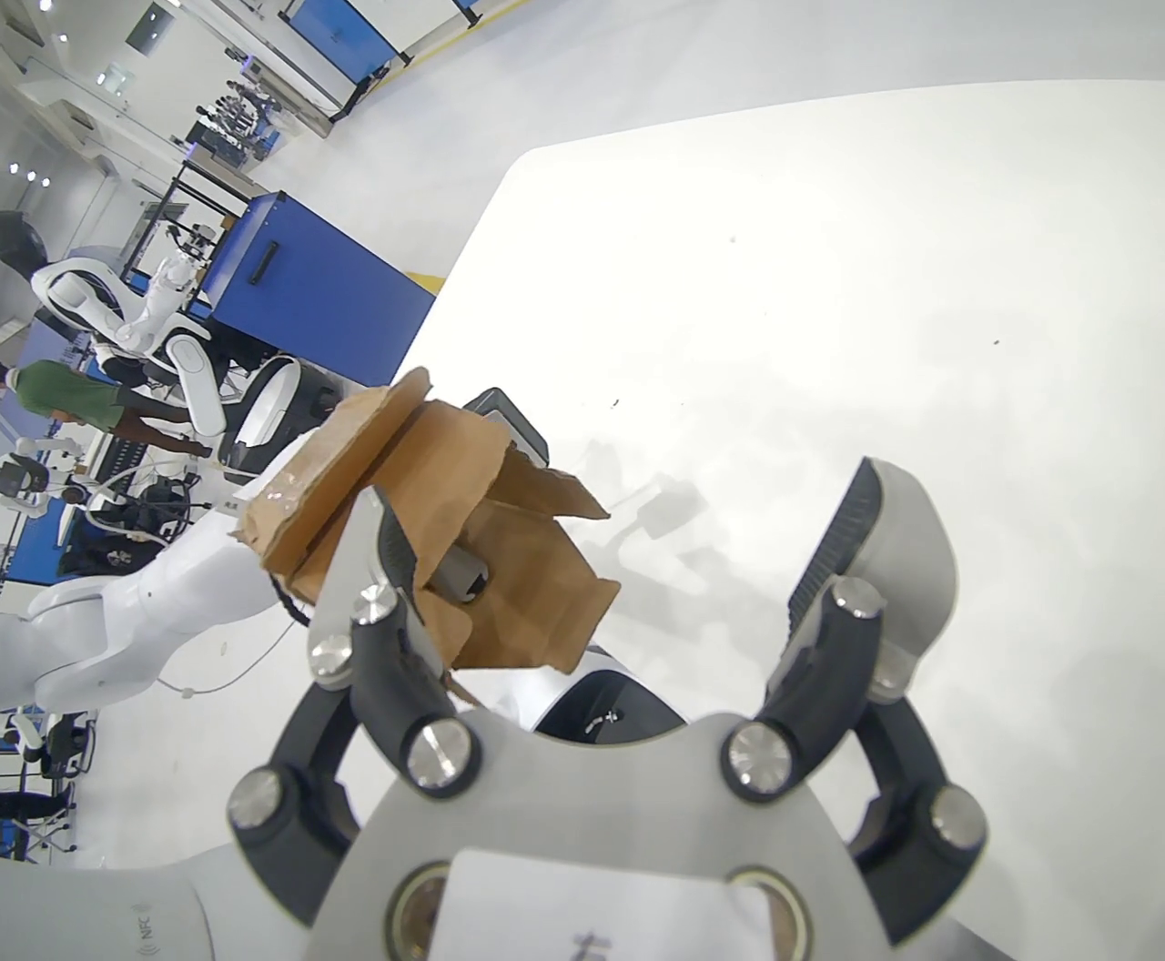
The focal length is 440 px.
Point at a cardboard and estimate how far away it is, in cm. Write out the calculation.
Position in the image: (450, 471)
Opposite edges: (304, 444), (588, 642)
Span in pixels = sqrt((588 - 304)**2 + (642 - 444)**2) = 346 px
Actual span ~ 12.4 cm
Distance = focal length * actual span / span in pixels = 440 * 12.4 / 346 = 15.8 cm
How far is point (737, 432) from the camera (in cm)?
37.8
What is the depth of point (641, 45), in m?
2.012
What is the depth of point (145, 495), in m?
3.369
